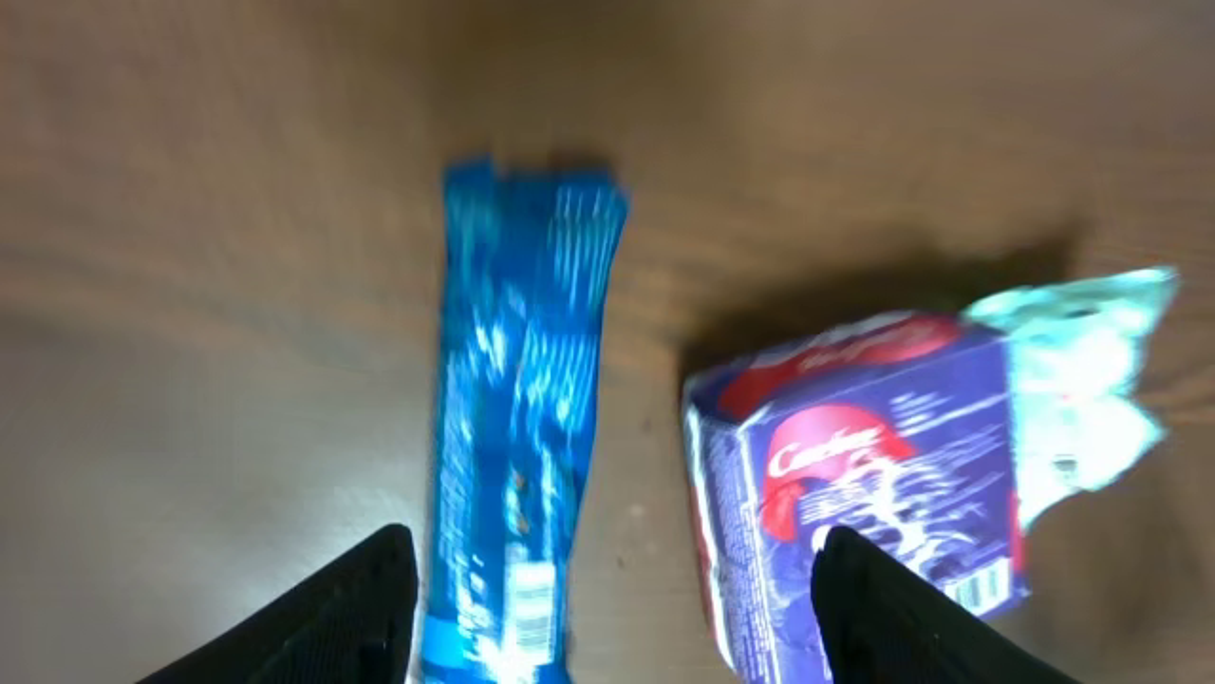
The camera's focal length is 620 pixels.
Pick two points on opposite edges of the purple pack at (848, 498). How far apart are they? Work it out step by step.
True size: about 12.0 cm
Opposite edges: (696, 517), (1012, 478)
Apparent size = sqrt((1012 - 696)^2 + (517 - 478)^2) = 318 px
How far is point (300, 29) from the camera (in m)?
0.19
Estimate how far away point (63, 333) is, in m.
0.18
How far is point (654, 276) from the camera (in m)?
0.23
